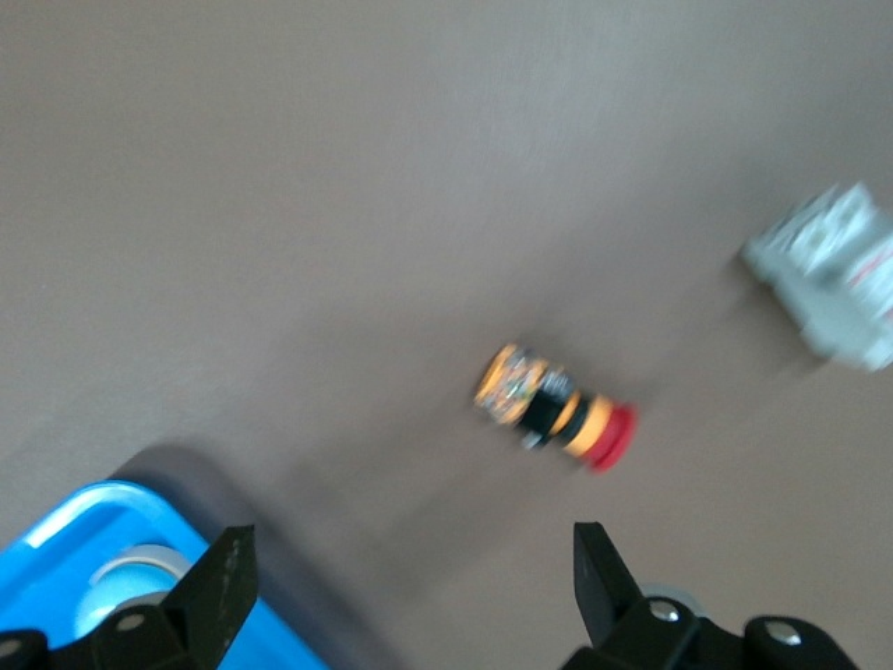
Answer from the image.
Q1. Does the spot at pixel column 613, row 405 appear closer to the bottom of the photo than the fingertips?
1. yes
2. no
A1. 2

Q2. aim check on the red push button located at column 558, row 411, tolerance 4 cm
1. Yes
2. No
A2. 2

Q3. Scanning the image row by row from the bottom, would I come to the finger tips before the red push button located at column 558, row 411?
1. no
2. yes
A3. 2

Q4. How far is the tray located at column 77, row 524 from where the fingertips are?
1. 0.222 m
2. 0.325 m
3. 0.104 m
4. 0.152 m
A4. 1

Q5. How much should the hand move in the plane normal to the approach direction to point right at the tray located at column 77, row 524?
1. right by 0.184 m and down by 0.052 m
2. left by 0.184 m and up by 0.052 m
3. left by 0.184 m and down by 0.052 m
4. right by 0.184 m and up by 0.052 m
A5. 3

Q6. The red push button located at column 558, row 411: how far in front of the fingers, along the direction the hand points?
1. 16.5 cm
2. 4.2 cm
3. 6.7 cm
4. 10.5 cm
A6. 4

